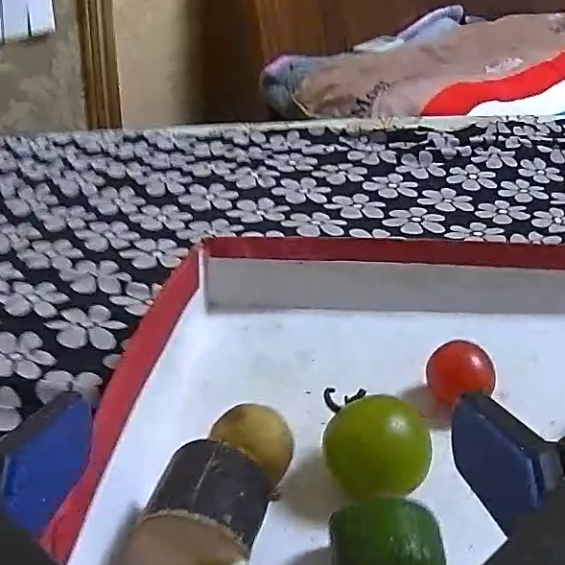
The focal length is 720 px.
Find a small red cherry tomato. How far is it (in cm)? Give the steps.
Location: (460, 370)
Endpoints: (426, 386), (490, 359)
Span in pixels = sqrt((490 - 426)^2 + (386 - 359)^2) = 69 px
Actual span ≈ 2.7 cm
Distance from the camera = focal length * actual span / span in pixels = 720 * 2.7 / 69 = 28.2 cm
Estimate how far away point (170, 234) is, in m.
0.432
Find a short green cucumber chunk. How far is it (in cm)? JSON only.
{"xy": [388, 548], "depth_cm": 17.6}
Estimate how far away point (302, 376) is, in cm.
28.9
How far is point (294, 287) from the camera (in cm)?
32.6
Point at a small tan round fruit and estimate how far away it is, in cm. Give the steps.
Location: (252, 433)
Endpoints: (227, 411), (290, 463)
Span in pixels = sqrt((290 - 227)^2 + (463 - 411)^2) = 82 px
Actual span ≈ 2.6 cm
Distance from the camera = focal length * actual span / span in pixels = 720 * 2.6 / 82 = 22.8 cm
